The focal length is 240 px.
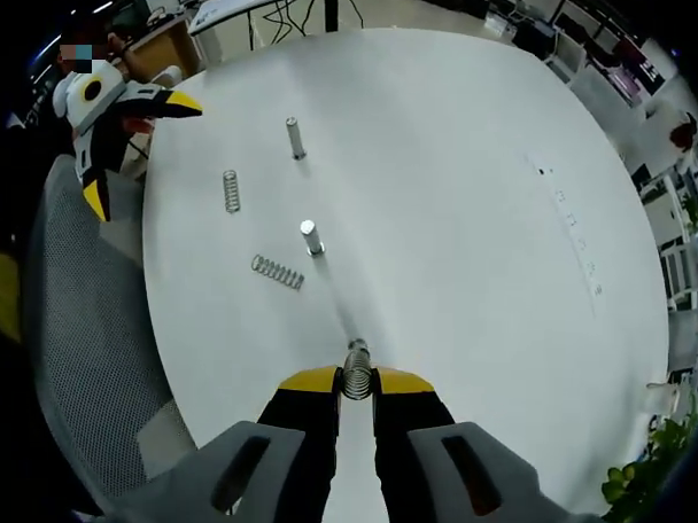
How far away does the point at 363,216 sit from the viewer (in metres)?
0.248

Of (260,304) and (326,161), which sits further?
(326,161)

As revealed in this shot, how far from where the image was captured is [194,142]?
0.275m

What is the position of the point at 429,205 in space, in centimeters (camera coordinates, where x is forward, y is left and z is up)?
(25.3, -8.9, 6.2)

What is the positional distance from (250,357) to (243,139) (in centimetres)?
26.8

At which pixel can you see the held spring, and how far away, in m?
(357,371), 0.118 m

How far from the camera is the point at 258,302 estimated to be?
0.224 metres

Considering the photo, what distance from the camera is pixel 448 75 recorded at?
0.329 metres

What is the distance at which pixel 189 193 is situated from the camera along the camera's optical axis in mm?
254

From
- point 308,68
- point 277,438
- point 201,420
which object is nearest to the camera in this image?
point 277,438

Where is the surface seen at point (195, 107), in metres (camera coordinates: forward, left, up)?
(0.174, 0.158, 0.158)

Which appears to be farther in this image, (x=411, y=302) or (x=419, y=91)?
(x=419, y=91)

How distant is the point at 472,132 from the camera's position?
288mm

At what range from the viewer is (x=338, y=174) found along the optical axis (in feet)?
0.854

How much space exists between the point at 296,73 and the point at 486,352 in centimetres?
48.5

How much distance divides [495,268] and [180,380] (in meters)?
0.375

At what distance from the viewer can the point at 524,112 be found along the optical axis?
0.318 meters

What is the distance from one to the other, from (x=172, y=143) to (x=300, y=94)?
217 millimetres
